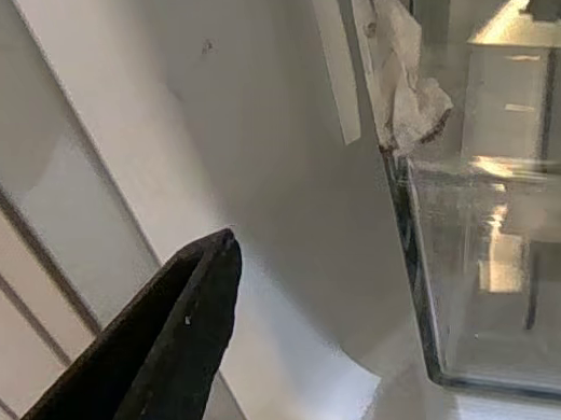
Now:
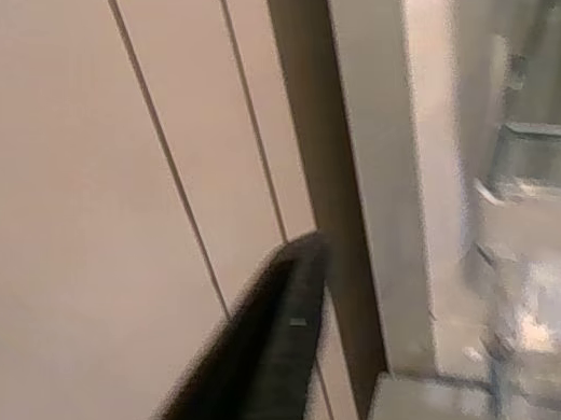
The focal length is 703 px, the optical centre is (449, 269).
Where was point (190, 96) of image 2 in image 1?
out of view
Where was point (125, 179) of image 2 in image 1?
out of view
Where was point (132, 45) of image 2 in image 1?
out of view
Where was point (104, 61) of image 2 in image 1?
out of view
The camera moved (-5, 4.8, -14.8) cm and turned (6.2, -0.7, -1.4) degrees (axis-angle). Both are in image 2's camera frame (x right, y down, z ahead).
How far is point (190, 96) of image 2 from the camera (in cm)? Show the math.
Match in image 1: out of view, so can't triangulate
Depth ≈ 31.1 cm
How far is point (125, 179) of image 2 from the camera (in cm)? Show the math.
Match in image 1: out of view, so can't triangulate
Depth ≈ 35.7 cm
